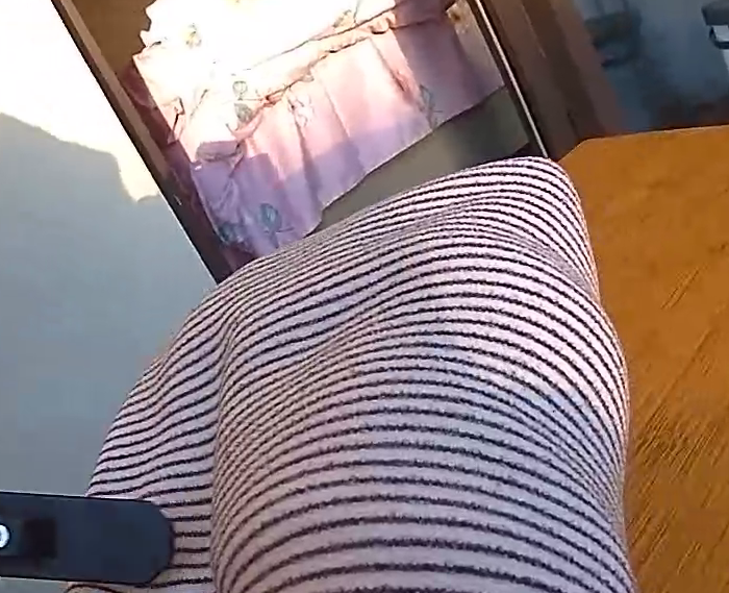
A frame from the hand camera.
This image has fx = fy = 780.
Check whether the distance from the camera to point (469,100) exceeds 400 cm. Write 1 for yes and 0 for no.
0
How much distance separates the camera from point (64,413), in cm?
~71.2 cm
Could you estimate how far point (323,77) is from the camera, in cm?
~165.4 cm
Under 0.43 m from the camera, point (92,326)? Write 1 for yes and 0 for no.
0
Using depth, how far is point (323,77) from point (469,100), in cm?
~44.9 cm
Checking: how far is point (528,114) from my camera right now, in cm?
~133.2 cm
